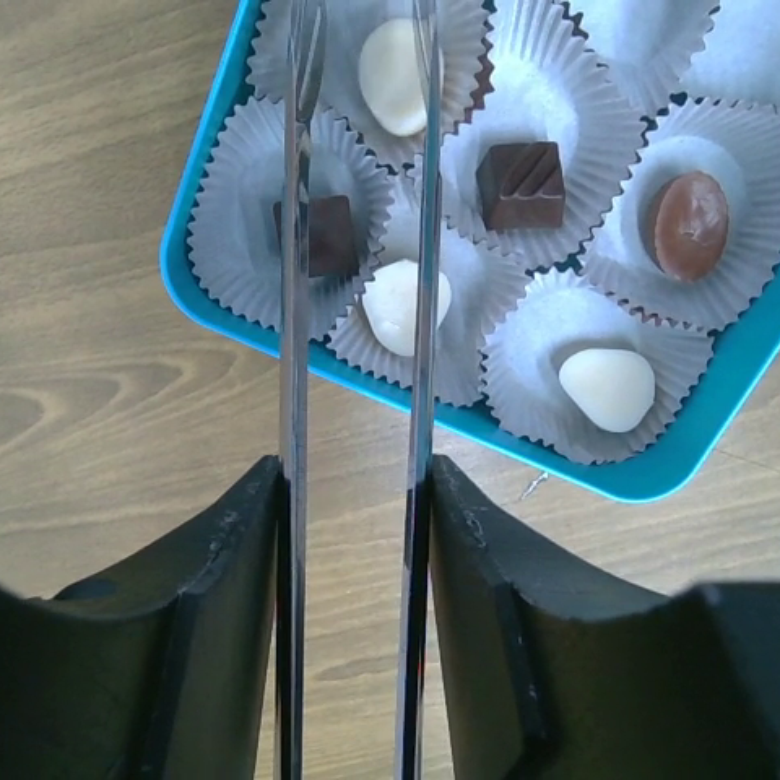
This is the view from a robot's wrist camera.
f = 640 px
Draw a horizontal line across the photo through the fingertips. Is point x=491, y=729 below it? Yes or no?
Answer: yes
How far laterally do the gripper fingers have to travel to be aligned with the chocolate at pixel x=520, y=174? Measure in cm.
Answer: right by 5.6 cm
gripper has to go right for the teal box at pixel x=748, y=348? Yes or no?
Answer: yes
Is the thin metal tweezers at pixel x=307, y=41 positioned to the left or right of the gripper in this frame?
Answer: left
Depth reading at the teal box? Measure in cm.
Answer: 20.7 cm
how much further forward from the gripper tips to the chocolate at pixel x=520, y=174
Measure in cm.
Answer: 11.1 cm
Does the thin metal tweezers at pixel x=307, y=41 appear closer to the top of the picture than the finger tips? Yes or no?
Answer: yes
